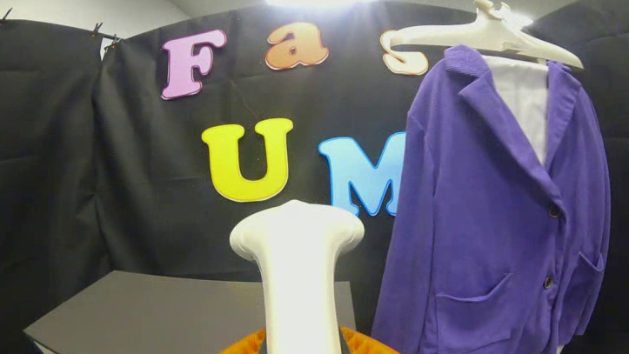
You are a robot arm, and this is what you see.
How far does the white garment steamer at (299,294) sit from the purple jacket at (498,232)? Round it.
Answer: ~32 cm
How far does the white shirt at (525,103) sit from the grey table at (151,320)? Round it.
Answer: ~66 cm
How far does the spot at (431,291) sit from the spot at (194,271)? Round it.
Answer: ~81 cm
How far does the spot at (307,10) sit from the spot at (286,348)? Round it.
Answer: ~122 cm
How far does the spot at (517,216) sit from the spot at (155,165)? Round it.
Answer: ~99 cm
